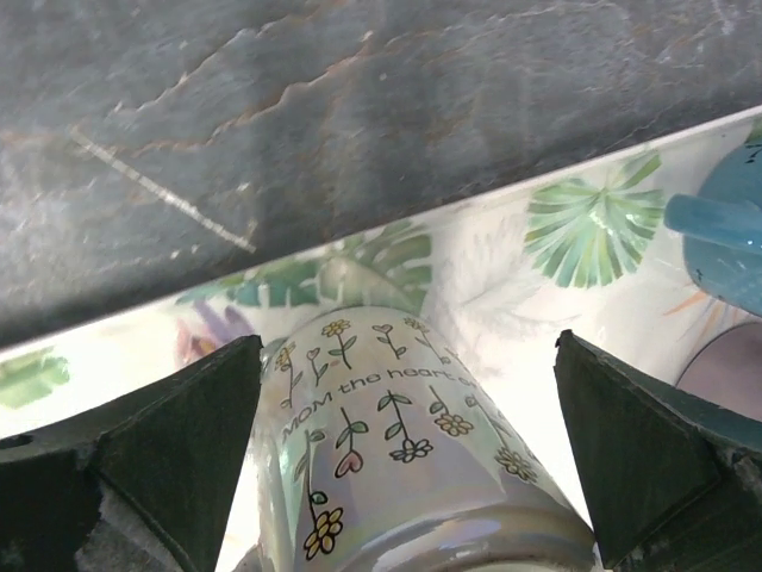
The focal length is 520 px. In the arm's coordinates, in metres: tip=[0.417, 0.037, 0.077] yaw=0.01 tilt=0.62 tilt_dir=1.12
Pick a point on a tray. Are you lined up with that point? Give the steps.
Tray: at (547, 256)
Going straight down, the gripper lands at: (362, 281)
Gap right in the picture ≈ 0.083 m
Gap up in the picture ≈ 0.003 m
Picture right, in the arm's axes = (cos(yaw), sin(yaw)) = (cos(0.01), sin(0.01)) = (1.000, 0.010)
Picture up, in the arm's axes = (-sin(yaw), cos(yaw)) = (-0.010, 1.000)
Move = gap right × picture right + gap up × picture up = 0.083 × (1.000, 0.010) + 0.003 × (-0.010, 1.000) = (0.083, 0.004) m
Target = tip + move = (0.417, 0.037) + (0.083, 0.004) = (0.500, 0.041) m
Length of the move = √(0.083² + 0.004²) = 0.083 m
Lined up (within 0.02 m)? 0.083 ≥ 0.02, so no
